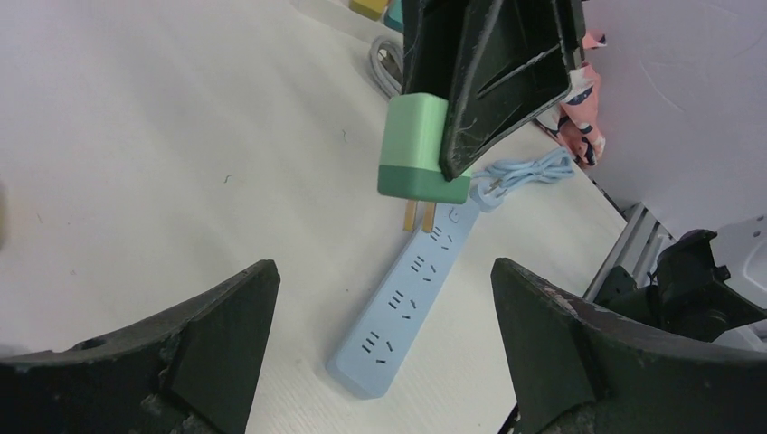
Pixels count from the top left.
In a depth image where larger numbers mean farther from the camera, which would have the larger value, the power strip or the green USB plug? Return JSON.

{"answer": "the power strip"}

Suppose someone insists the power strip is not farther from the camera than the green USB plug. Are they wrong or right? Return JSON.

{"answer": "wrong"}

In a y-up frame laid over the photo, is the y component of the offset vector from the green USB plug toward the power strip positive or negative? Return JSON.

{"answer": "negative"}

